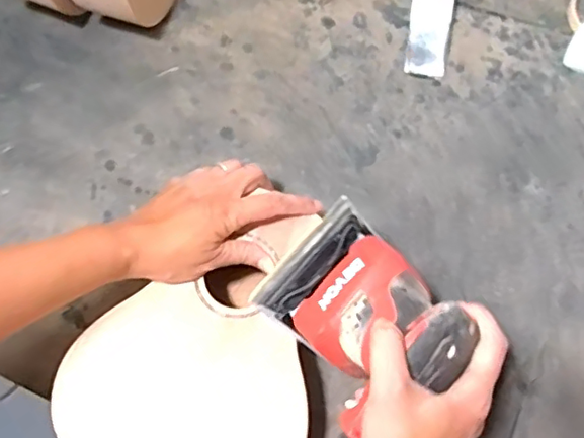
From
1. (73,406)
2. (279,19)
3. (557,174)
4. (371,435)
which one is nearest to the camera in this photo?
(371,435)

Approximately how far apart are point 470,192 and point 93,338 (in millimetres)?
370

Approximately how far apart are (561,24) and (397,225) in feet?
0.925

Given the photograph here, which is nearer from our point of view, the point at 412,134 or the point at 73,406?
the point at 73,406

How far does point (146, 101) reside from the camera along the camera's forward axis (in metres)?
0.626

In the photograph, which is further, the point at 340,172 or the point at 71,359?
the point at 340,172

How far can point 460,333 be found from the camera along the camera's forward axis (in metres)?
0.390

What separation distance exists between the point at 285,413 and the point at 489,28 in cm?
44.2

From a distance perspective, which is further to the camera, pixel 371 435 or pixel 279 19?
pixel 279 19

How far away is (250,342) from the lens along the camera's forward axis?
0.487 m

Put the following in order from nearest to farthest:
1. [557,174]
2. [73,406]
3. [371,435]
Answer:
[371,435]
[73,406]
[557,174]

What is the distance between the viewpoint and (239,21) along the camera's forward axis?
0.641 metres

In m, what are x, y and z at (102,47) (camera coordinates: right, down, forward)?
(-0.206, -0.187, 0.650)

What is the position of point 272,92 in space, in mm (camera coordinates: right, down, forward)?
(-20, -132, 619)

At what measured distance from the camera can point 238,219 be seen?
49.4 centimetres

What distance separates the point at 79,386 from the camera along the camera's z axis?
475 millimetres

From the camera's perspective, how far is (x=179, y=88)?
2.046 feet

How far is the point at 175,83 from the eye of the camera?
0.627 meters

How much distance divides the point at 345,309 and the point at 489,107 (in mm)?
294

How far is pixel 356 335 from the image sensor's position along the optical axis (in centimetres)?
41.9

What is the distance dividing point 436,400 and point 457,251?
0.216m

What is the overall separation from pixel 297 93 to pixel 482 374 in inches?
13.78

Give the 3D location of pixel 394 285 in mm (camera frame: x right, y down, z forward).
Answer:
(74, 48, 425)
